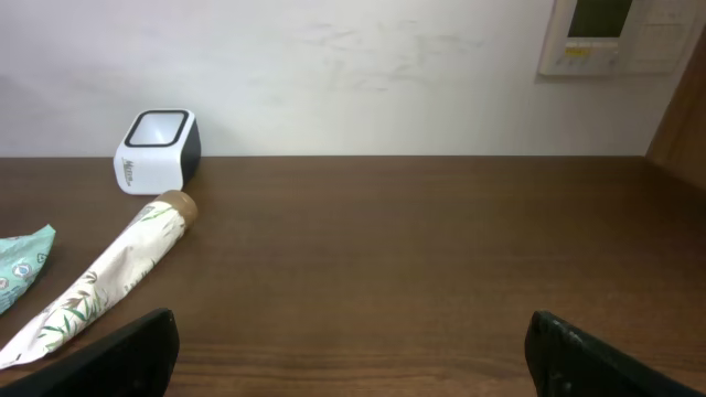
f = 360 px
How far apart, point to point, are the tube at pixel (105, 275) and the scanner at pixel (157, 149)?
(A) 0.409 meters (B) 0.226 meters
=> (B)
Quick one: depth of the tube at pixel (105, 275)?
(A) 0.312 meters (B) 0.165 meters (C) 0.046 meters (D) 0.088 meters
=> (A)
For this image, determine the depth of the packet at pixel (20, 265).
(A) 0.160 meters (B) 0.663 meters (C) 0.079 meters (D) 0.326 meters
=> (D)
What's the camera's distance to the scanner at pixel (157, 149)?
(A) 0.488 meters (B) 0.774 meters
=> (A)
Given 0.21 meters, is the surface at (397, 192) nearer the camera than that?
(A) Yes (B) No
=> (B)
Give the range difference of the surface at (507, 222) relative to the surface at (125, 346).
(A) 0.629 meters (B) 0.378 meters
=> (B)
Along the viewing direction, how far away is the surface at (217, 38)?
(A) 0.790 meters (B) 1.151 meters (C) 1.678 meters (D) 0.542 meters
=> (D)
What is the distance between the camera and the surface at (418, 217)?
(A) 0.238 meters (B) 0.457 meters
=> (B)
